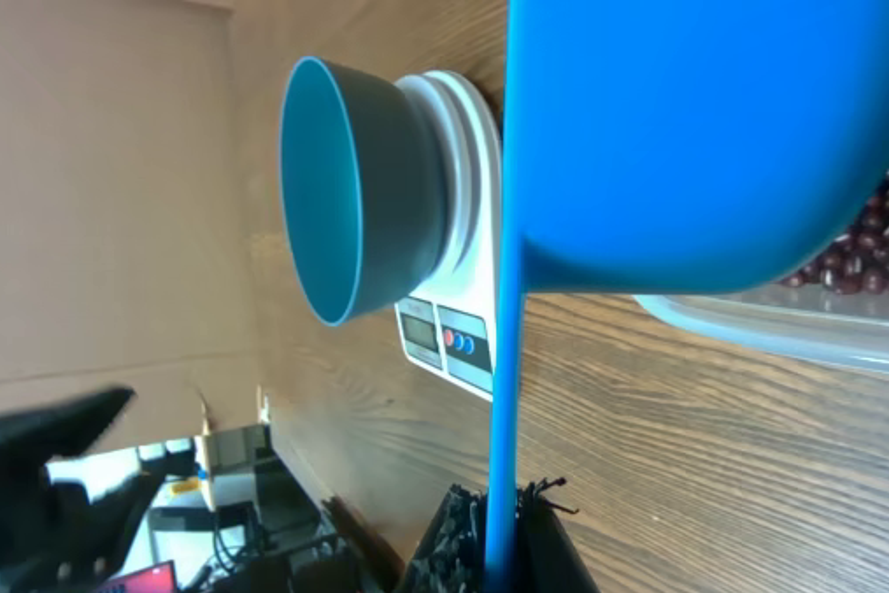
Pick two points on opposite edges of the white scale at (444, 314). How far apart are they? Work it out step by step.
True size ≈ 21.5 cm
Edges: (448, 72), (448, 379)
Size in the image = 379 - 72 = 307 px
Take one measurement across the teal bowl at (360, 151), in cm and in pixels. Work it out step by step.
True size ≈ 13.8 cm
Edges: (350, 68), (375, 309)
Size in the image = sqrt((375 - 350)^2 + (309 - 68)^2) = 242 px
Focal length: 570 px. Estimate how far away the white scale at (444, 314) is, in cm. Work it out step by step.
Distance from the camera = focal length * true size / size in the image = 570 * 21.5 / 307 = 39.9 cm
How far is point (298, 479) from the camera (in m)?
0.988
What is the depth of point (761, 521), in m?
0.244
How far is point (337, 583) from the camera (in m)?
0.633
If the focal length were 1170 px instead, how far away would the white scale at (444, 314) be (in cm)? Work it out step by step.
Distance from the camera = focal length * true size / size in the image = 1170 * 21.5 / 307 = 81.9 cm
